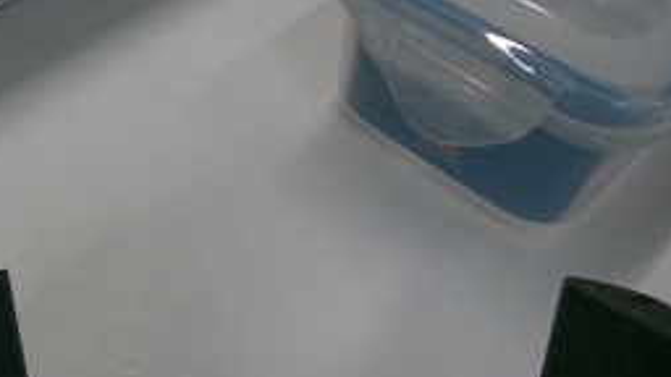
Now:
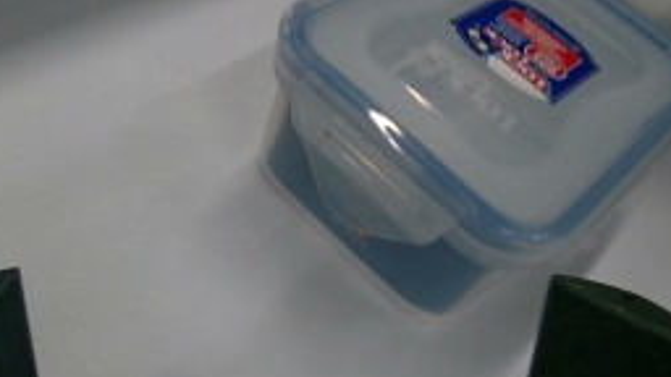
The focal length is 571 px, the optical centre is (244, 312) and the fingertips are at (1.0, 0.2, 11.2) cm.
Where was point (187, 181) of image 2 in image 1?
[267, 133]
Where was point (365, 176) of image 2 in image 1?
[445, 79]
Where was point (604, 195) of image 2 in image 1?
out of view
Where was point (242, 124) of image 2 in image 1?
[318, 72]
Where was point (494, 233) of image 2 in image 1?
[603, 108]
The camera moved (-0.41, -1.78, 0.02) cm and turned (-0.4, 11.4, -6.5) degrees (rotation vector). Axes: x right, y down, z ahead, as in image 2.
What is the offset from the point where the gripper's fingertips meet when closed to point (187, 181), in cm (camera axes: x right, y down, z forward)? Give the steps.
In image 1: (267, 133)
Lens distortion: small
With the camera's turn undone = (267, 133) rotated by (0.4, -11.4, 6.5) degrees = (174, 124)
Shift in y = 124 - 181 = -57 px
Pixels from centre = 124 - 312 = -188 px
Depth = (focal length · move down - pixels from centre · move ahead) / shift = (571 · (-1.78) - (-188) · 0.02) / (-57) = (-1016.38 - (-3.76)) / (-57) = -1012.62 / (-57) = 17.8 cm
Right of the camera = (x - centre x) · depth / focal length = (187 - 244) · 17.8 / 571 = -1.8 cm
Down from the camera = (y - centre y) · depth / focal length = (181 - 312) · 17.8 / 571 = -4.1 cm
Offset = (right, down, depth) - fingertips = (-1.8, -4.1, 17.8) - (1.0, 0.2, 11.2) = (-2.8, -4.3, 6.6) cm
Would closing now pinch that exact spot? no
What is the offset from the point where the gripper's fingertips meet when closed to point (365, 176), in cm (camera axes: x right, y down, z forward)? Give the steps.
In image 1: (445, 79)
Lens distortion: small
With the camera's turn undone = (445, 79) rotated by (0.4, -11.4, 6.5) degrees = (348, 103)
Shift in y = 103 - 176 = -73 px
Pixels from centre = 103 - 312 = -209 px
Depth = (focal length · move down - pixels from centre · move ahead) / shift = (571 · (-1.78) - (-209) · 0.02) / (-73) = (-1016.38 - (-4.18)) / (-73) = -1012.2 / (-73) = 13.9 cm
Right of the camera = (x - centre x) · depth / focal length = (365 - 244) · 13.9 / 571 = 2.9 cm
Down from the camera = (y - centre y) · depth / focal length = (176 - 312) · 13.9 / 571 = -3.3 cm
Offset = (right, down, depth) - fingertips = (2.9, -3.3, 13.9) - (1.0, 0.2, 11.2) = (1.9, -3.5, 2.7) cm
Would closing now pinch that exact spot? no
